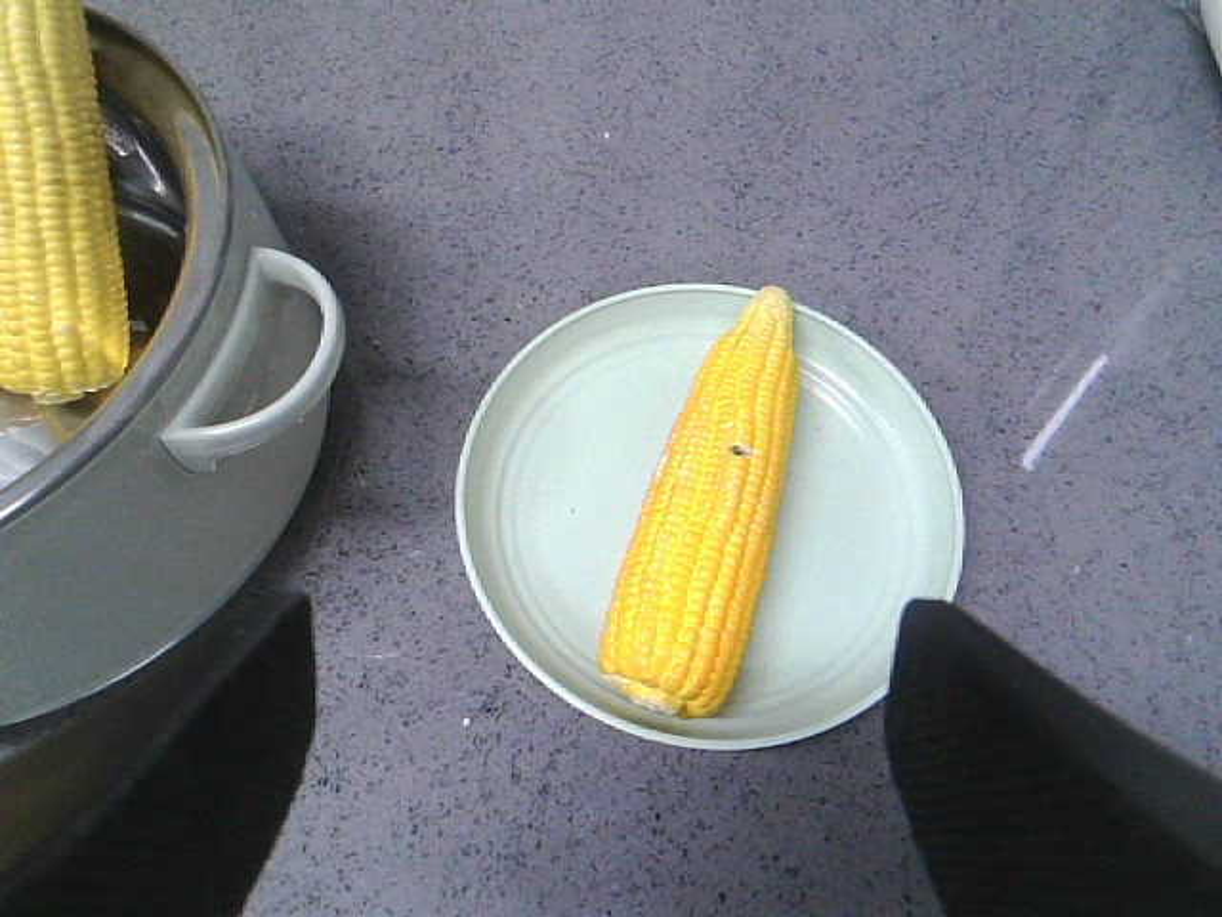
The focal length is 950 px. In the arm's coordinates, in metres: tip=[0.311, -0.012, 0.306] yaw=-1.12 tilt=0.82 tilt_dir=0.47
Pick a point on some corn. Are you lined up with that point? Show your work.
Corn: at (676, 631)
Spot straight below the gripper: (607, 812)
Error right in the picture ≈ 0.023 m
Error up in the picture ≈ 0.054 m
Picture right, in the arm's axes = (cos(yaw), sin(yaw)) = (cos(-1.12), sin(-1.12)) = (0.436, -0.900)
Picture up, in the arm's axes = (-sin(yaw), cos(yaw)) = (0.900, 0.436)
Move = error right × picture right + error up × picture up = 0.023 × (0.436, -0.900) + 0.054 × (0.900, 0.436) = (0.059, 0.003) m
Target = tip + move = (0.311, -0.012) + (0.059, 0.003) = (0.370, -0.009) m
Length of the move = √(0.059² + 0.003²) = 0.059 m
Lined up (within 0.02 m)? 0.059 ≥ 0.02, so no
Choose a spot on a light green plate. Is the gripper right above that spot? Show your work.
Light green plate: at (569, 428)
Spot straight below the gripper: (607, 812)
Error right in the picture ≈ -0.018 m
Error up in the picture ≈ 0.149 m
Picture right, in the arm's axes = (cos(yaw), sin(yaw)) = (cos(-1.12), sin(-1.12)) = (0.436, -0.900)
Picture up, in the arm's axes = (-sin(yaw), cos(yaw)) = (0.900, 0.436)
Move = error right × picture right + error up × picture up = -0.018 × (0.436, -0.900) + 0.149 × (0.900, 0.436) = (0.126, 0.081) m
Target = tip + move = (0.311, -0.012) + (0.126, 0.081) = (0.437, 0.069) m
Length of the move = √(0.126² + 0.081²) = 0.150 m
Lined up (within 0.02 m)? 0.150 ≥ 0.02, so no
